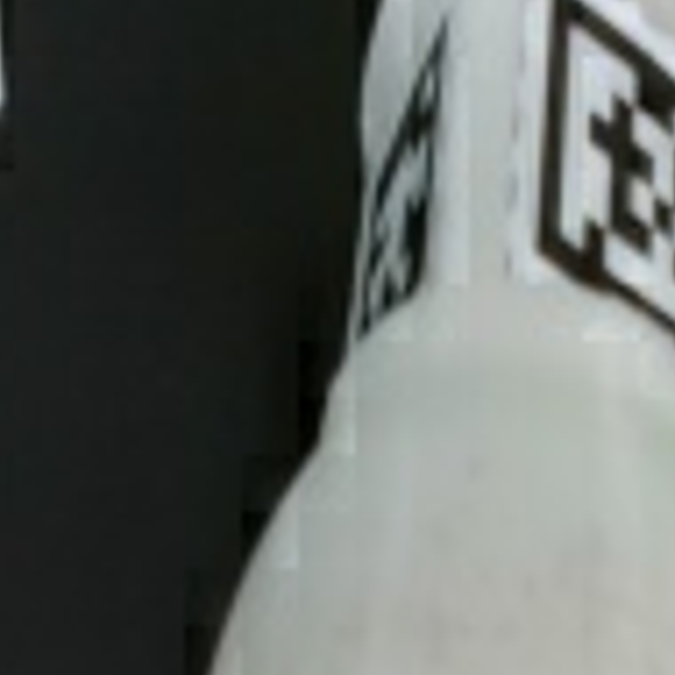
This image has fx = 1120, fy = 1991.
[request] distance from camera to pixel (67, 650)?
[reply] 14.0 centimeters
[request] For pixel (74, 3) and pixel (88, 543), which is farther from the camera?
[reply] pixel (74, 3)
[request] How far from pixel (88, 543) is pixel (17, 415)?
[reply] 1.4 centimeters
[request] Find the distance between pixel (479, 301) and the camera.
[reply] 9.7 centimeters
